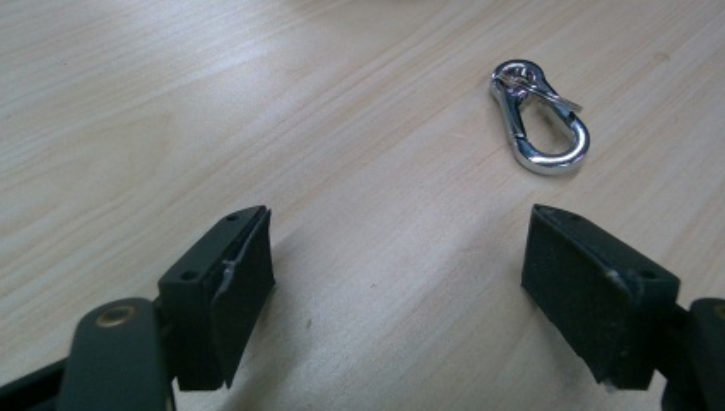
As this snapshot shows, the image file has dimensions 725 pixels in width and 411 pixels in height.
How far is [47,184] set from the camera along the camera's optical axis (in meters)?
0.121

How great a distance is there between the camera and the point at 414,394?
0.093 meters

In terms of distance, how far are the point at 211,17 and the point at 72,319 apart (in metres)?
0.131

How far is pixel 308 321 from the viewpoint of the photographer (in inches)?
3.97

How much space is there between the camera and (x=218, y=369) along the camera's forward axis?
0.213 feet

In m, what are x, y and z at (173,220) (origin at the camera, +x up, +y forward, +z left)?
(-0.004, 0.115, 0.059)

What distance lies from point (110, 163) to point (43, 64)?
0.064m

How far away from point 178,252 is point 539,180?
11.7 centimetres

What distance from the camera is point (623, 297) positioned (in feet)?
0.202

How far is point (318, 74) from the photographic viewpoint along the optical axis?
147mm

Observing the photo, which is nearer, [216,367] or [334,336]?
[216,367]

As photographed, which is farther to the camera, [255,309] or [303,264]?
[303,264]

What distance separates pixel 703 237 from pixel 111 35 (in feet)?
0.762

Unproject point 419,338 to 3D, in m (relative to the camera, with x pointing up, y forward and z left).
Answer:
(-0.035, 0.099, -0.015)

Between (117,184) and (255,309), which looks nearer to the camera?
(255,309)

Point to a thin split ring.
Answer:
(537, 81)

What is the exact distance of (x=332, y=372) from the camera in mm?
95

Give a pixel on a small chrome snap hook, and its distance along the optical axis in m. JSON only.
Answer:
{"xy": [541, 117], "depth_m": 0.137}

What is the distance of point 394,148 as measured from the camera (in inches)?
5.10
